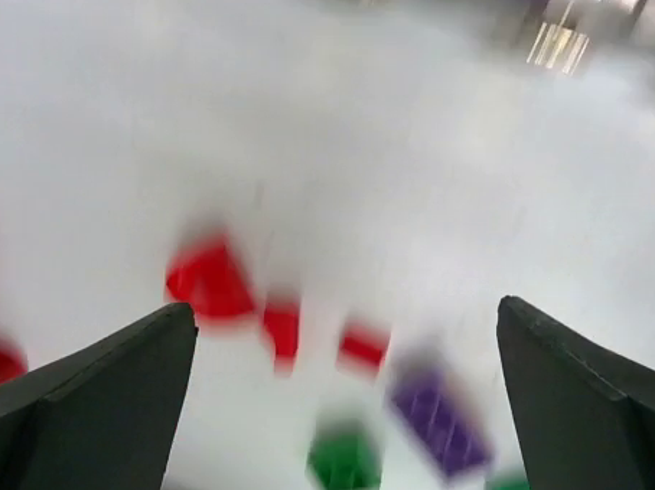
Question: Is the purple studded brick at (421, 399) leftward or rightward of the gripper?
Answer: Right

Question: how much further forward from the jaw tips to the green brick at (344, 464)
Answer: Roughly 0.025 meters

Question: In gripper-forward terms, how far away is the purple studded brick at (421, 399) from the tips?
Answer: Roughly 0.042 meters

Question: Estimate how far the green brick at (344, 464) sits to the left or right of the gripper tips.
Answer: Left by 0.006 meters

